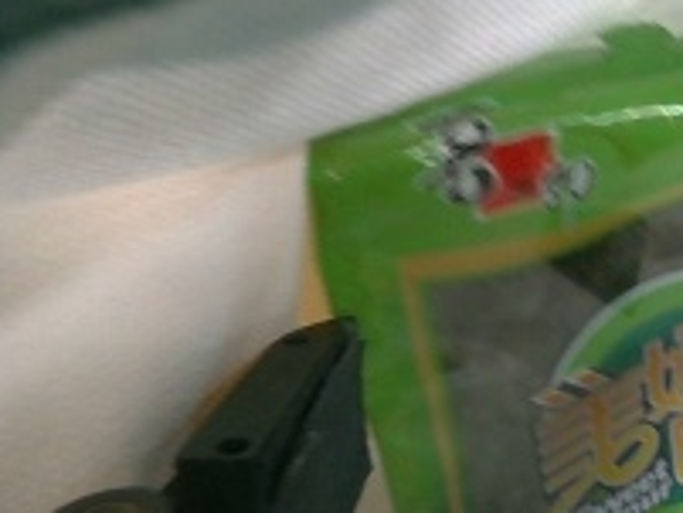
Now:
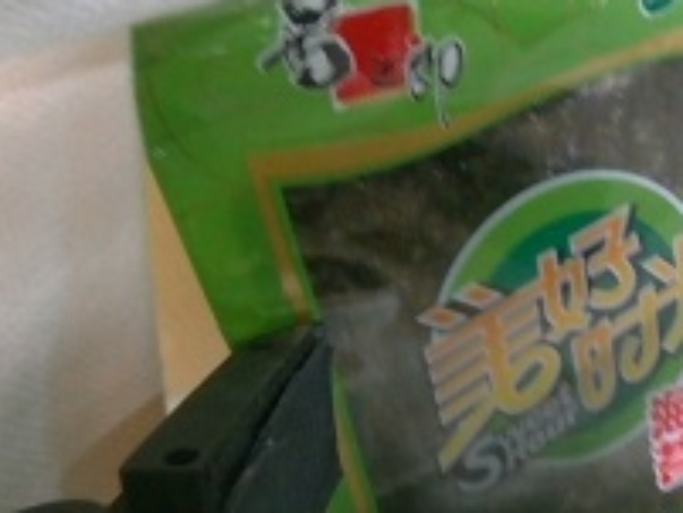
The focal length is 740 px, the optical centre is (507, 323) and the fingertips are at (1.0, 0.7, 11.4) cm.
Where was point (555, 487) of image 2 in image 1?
out of view
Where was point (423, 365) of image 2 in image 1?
[533, 440]
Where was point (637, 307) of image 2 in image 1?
out of view
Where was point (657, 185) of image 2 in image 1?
out of view
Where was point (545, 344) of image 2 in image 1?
[645, 424]
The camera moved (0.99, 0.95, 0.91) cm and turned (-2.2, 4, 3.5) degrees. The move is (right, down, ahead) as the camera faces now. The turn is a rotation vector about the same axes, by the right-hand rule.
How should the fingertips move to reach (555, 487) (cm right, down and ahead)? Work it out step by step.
Same point in image 1: out of view, so can't triangulate
Depth by eye ≈ 13.3 cm
Right of the camera = (x - centre x) × depth / focal length = (555 - 507) × 13.3 / 740 = 0.9 cm
Down from the camera = (y - centre y) × depth / focal length = (487 - 323) × 13.3 / 740 = 2.9 cm
From the fingertips = (right, down, depth) - fingertips = (0.9, 2.9, 13.3) - (1.0, 0.7, 11.4) = (-0.1, 2.2, 1.9) cm
Would closing now pinch that exact spot? no
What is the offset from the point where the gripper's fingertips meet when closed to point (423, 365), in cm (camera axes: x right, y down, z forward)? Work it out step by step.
Same point in image 1: (533, 440)
Lens distortion: small
Corrected for the turn = (533, 440) rotated by (2.2, -4, -3.5) degrees = (488, 411)
Shift in x = 488 - 423 = 65 px
Pixels from centre = 488 - 507 = -19 px
Depth = (focal length × move right - pixels from centre × move ahead) / shift = (740 × 0.99 - (-19) × 0.91) / 65 = (732.6 - (-17.29)) / 65 = 749.89 / 65 = 11.5 cm
Right of the camera = (x - centre x) × depth / focal length = (423 - 507) × 11.5 / 740 = -1.3 cm
Down from the camera = (y - centre y) × depth / focal length = (365 - 323) × 11.5 / 740 = 0.7 cm
From the fingertips = (right, down, depth) - fingertips = (-1.3, 0.7, 11.5) - (1.0, 0.7, 11.4) = (-2.3, 0.0, 0.1) cm
Would closing now pinch that exact spot? maybe
